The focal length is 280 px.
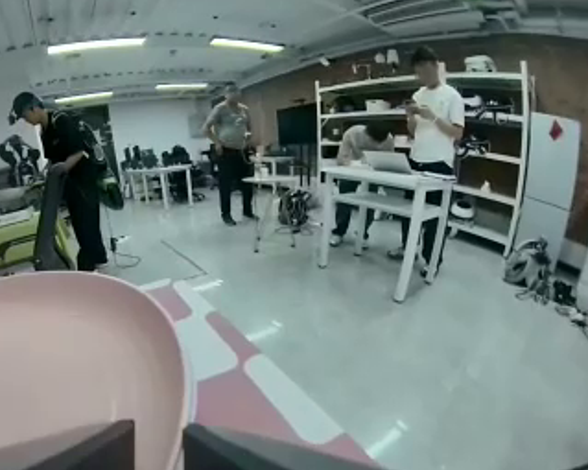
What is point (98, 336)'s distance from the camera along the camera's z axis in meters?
0.125

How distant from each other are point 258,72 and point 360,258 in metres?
5.104

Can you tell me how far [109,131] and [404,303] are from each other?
5.833 meters

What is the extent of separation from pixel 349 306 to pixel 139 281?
5.111ft

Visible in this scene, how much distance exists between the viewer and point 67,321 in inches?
5.04

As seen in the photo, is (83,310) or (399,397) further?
(399,397)

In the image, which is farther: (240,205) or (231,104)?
(240,205)

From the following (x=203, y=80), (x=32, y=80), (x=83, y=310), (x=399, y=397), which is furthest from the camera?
(x=203, y=80)

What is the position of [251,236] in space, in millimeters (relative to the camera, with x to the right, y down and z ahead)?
(-457, 14, 3163)

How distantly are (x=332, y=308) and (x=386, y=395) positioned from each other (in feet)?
2.339

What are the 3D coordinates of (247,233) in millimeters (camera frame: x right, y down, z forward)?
(-516, -28, 3281)

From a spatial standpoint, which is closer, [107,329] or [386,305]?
[107,329]

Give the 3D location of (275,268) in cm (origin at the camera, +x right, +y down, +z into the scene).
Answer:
(-14.3, 27.0, 236.9)

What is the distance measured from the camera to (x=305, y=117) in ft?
17.555

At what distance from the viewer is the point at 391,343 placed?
155.4 cm

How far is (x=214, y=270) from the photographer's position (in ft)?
7.379

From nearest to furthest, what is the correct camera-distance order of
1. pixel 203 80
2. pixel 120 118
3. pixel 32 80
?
pixel 32 80 → pixel 120 118 → pixel 203 80

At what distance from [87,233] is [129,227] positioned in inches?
64.17

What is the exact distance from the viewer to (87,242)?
1.904 metres

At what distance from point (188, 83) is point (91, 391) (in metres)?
6.725

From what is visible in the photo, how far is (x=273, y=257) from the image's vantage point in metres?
2.608

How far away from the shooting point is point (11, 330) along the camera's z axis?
11.2 cm

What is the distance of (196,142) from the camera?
6024mm
